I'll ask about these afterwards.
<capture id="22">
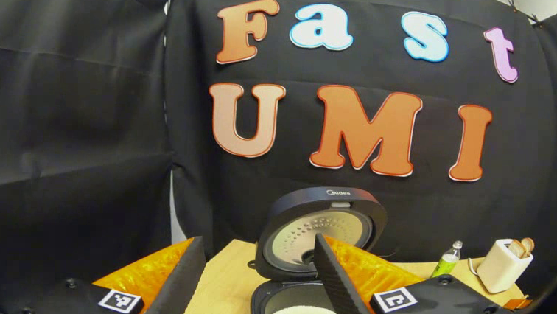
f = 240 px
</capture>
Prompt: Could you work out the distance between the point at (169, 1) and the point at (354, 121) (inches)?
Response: 44.9 inches

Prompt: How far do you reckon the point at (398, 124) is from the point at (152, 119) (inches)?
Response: 38.0 inches

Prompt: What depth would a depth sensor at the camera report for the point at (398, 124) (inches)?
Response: 28.0 inches

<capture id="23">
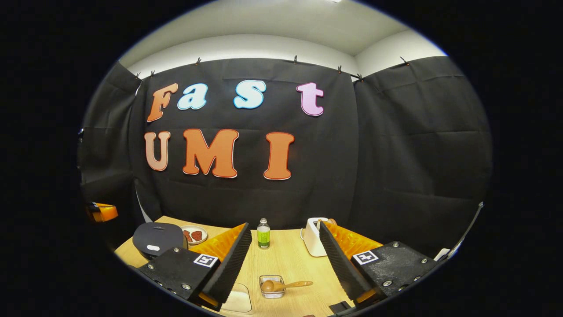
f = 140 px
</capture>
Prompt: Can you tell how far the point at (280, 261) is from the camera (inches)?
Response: 18.3 inches

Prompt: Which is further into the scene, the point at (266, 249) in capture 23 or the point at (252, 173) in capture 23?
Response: the point at (252, 173) in capture 23

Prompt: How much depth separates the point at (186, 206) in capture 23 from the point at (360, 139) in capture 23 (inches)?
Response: 5.5 inches

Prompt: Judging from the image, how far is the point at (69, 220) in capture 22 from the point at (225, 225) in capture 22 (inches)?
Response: 28.3 inches

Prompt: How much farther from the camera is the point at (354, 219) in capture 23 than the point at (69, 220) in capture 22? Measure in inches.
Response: 12.4 inches

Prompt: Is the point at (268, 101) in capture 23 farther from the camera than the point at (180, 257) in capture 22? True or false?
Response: true

